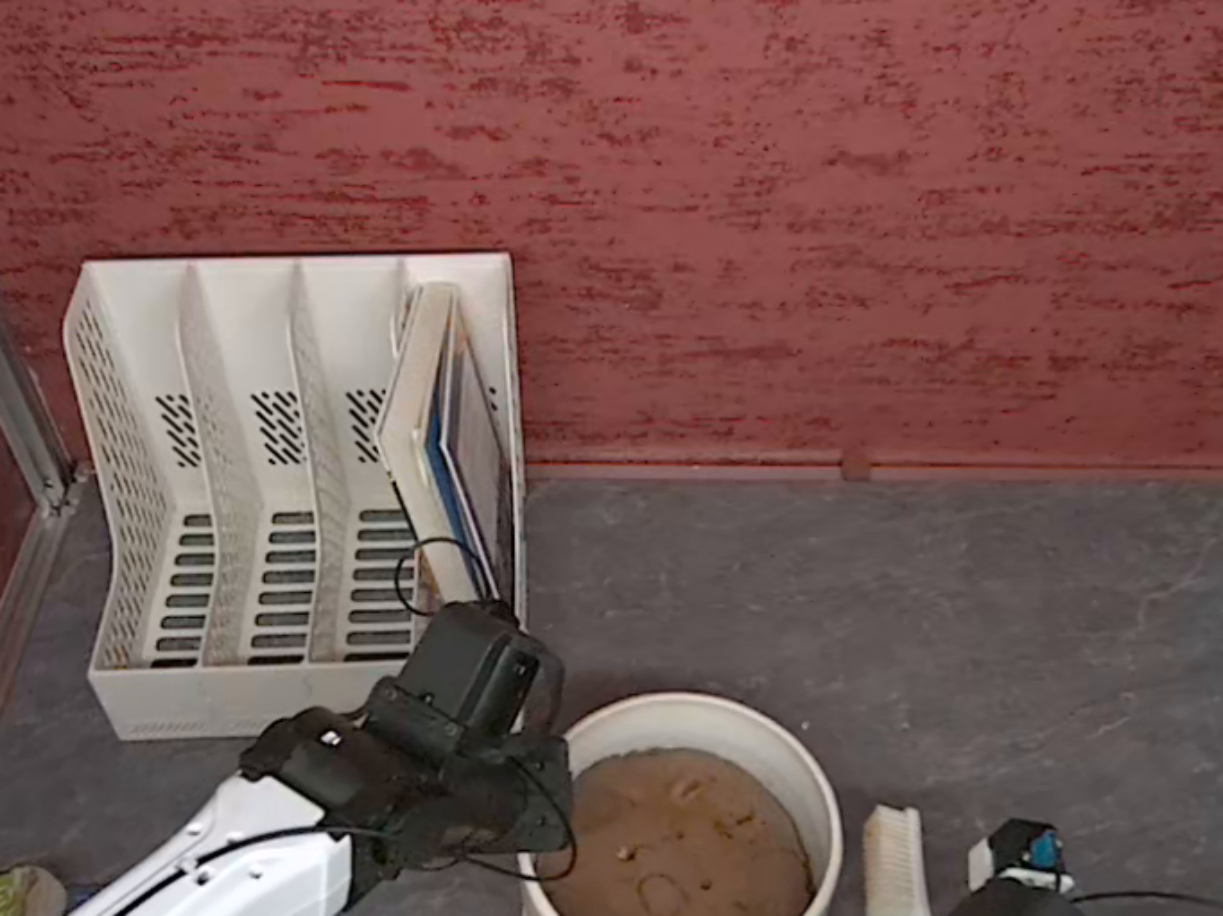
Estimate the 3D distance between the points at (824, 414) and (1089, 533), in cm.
26.7
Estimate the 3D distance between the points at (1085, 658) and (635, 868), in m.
0.484
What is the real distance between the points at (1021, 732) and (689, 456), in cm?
41.4
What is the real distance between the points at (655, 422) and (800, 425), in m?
0.139
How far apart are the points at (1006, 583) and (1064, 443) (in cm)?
18.3
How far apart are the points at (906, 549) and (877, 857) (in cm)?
42.4
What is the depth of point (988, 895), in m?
0.612
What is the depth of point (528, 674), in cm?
65.9
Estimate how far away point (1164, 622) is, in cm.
113.2
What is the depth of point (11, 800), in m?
1.022
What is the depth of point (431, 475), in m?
0.938
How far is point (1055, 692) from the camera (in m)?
1.088
